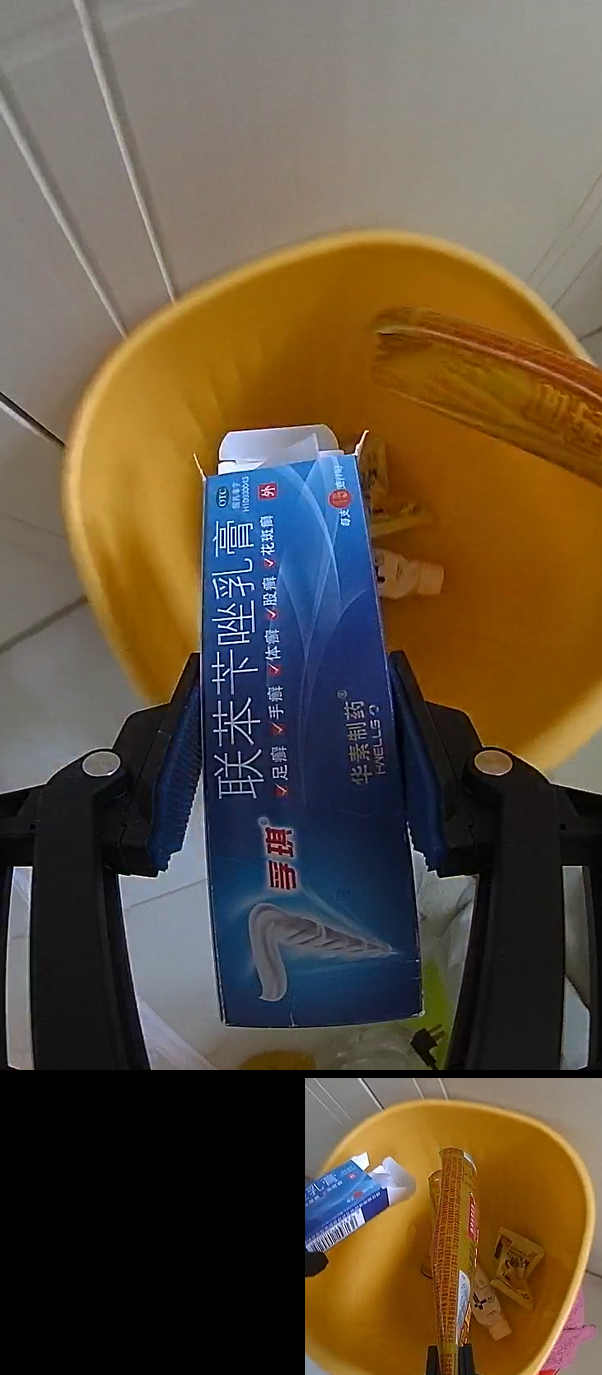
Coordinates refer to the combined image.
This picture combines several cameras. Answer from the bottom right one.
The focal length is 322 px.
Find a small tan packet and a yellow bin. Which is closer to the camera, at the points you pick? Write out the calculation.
Small tan packet: at (515, 1264), depth ~ 38.7 cm
Yellow bin: at (372, 1326), depth ~ 32.4 cm
Compare the depths: 32.4 < 38.7
Answer: yellow bin
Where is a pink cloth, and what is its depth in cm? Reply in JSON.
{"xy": [575, 1337], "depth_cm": 40.8}
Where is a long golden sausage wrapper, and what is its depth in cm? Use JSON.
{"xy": [453, 1254], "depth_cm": 13.3}
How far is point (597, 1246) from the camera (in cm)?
43.5
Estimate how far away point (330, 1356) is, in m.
0.203
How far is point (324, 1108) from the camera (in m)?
0.325
